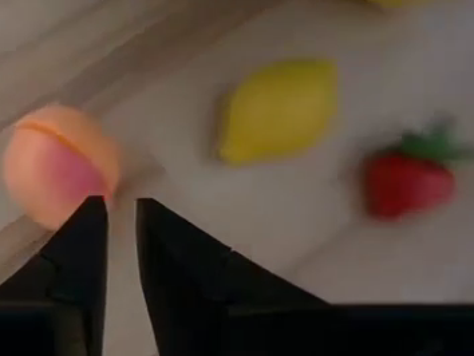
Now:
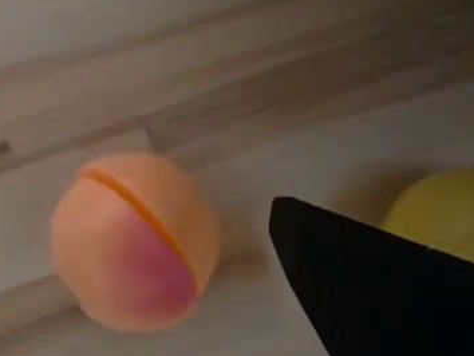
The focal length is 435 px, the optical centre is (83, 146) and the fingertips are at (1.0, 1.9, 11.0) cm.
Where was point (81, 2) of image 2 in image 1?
out of view
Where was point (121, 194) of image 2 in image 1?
[41, 132]
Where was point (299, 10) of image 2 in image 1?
out of view
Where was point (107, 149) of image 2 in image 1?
[34, 118]
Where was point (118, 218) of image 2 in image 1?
[42, 147]
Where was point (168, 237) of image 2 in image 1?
[76, 150]
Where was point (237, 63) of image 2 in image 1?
[112, 37]
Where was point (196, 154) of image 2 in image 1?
[97, 106]
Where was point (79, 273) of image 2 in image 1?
[30, 196]
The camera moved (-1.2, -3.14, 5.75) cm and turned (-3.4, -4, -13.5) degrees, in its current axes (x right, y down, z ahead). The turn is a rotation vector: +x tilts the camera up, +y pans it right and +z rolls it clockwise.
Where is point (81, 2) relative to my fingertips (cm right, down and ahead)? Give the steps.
Match in image 1: out of view, so can't triangulate
Depth ≈ 16.6 cm
Right of the camera = (x - centre x) * depth / focal length = (81 - 83) * 16.6 / 435 = -0.1 cm
Down from the camera = (y - centre y) * depth / focal length = (2 - 146) * 16.6 / 435 = -5.5 cm
From the fingertips = (right, down, depth) - fingertips = (-0.1, -5.5, 16.6) - (1.0, 1.9, 11.0) = (-1.1, -7.4, 5.6) cm
Between the fingers? no
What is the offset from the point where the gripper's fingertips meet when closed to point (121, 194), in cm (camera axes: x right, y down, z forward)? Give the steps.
Match in image 1: (41, 132)
Lens distortion: small
With the camera's turn undone = (41, 132) rotated by (3.4, 4, 13.5) degrees = (79, 101)
Parallax in y = 101 - 194 = -93 px
Pixels from centre = 101 - 146 = -45 px
Depth = (focal length * move down - pixels from centre * move ahead) / parallax = (435 * (-3.14) - (-45) * 5.75) / (-93) = (-1365.9 - (-258.75)) / (-93) = -1107.15 / (-93) = 11.9 cm
Right of the camera = (x - centre x) * depth / focal length = (121 - 83) * 11.9 / 435 = 1.0 cm
Down from the camera = (y - centre y) * depth / focal length = (194 - 146) * 11.9 / 435 = 1.3 cm
From the fingertips = (right, down, depth) - fingertips = (1.0, 1.3, 11.9) - (1.0, 1.9, 11.0) = (0.0, -0.6, 0.9) cm
Between the fingers? maybe
